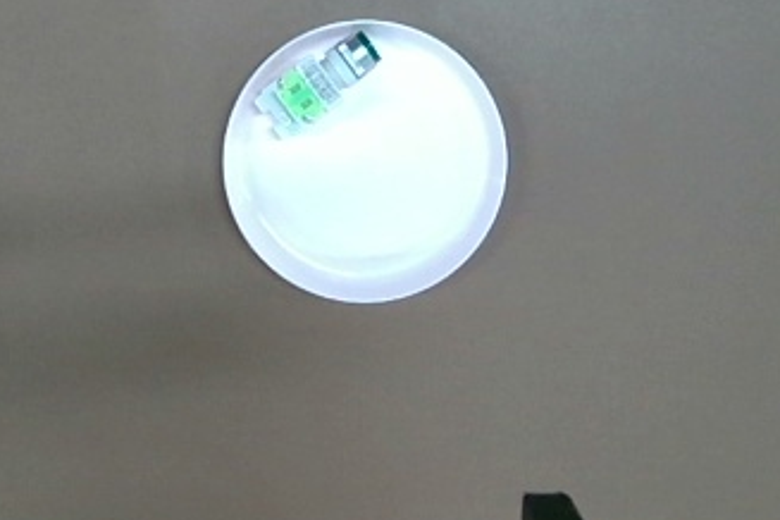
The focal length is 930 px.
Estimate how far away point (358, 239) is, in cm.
61.9
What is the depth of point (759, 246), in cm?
61.7
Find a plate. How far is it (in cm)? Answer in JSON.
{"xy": [366, 208], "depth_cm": 61.7}
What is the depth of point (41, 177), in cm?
62.4
